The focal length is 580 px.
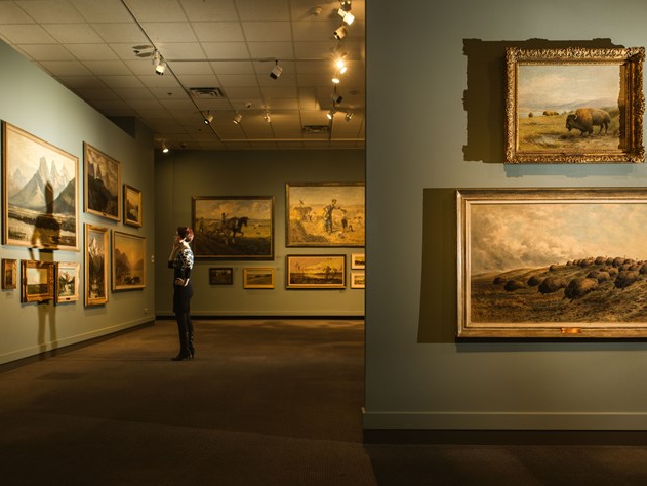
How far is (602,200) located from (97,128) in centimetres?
1048

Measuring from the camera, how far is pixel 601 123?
4971 mm

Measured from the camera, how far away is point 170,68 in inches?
445

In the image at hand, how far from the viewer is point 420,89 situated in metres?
5.05

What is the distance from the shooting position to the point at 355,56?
1072cm

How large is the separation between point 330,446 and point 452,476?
1.18 meters

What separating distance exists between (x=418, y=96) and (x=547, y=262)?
1.82m

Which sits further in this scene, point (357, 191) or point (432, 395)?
point (357, 191)

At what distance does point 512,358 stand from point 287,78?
8.54 m

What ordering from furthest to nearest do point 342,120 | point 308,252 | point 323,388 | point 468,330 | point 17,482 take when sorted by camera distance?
1. point 308,252
2. point 342,120
3. point 323,388
4. point 468,330
5. point 17,482

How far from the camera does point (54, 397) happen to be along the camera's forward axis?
690 centimetres

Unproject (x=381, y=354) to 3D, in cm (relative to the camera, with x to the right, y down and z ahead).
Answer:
(51, 97, 502)

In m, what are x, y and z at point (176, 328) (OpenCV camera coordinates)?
(-3.89, 2.27, 15.27)

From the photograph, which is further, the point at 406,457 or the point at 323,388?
the point at 323,388

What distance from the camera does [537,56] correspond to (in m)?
4.95

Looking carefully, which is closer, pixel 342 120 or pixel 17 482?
pixel 17 482

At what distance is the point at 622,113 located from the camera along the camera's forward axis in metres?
4.98

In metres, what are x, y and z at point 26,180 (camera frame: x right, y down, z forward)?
(-4.73, -0.99, 9.14)

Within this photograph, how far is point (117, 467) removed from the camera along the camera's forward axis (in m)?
4.48

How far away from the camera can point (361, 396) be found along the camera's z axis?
701 cm

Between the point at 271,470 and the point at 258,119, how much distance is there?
1200cm

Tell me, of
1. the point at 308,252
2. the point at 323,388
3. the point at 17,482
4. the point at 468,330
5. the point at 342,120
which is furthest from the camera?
the point at 308,252

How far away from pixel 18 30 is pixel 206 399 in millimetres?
7024
